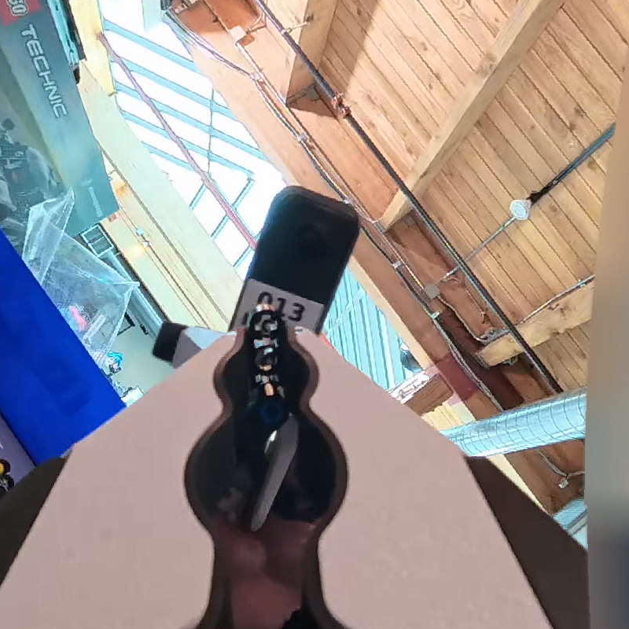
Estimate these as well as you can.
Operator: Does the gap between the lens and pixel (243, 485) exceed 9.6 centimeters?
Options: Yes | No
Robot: Yes
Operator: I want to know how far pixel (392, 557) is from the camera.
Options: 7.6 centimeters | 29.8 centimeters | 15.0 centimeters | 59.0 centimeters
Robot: 7.6 centimeters
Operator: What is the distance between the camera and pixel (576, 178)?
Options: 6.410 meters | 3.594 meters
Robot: 3.594 meters
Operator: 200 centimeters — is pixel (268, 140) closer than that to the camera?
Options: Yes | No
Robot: No
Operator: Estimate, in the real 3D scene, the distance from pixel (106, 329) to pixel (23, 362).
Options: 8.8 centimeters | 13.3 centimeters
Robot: 8.8 centimeters
